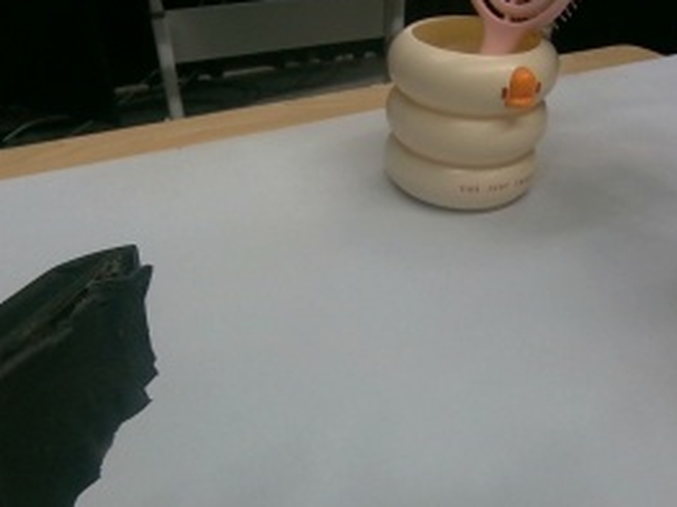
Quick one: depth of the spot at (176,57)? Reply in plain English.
It's 168.0 cm away.
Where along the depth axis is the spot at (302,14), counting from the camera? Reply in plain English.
The depth is 174.2 cm.
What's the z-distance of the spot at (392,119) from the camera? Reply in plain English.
Close to 34.8 cm.
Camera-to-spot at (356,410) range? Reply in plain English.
Close to 23.7 cm.
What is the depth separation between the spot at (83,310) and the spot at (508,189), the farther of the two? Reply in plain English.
The spot at (508,189) sits 27.5 cm further back.
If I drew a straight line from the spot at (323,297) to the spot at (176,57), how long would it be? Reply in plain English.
Close to 158.3 cm.
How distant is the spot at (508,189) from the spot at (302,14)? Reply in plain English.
Roughly 157.9 cm.
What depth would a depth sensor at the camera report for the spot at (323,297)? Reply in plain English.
Close to 29.4 cm.
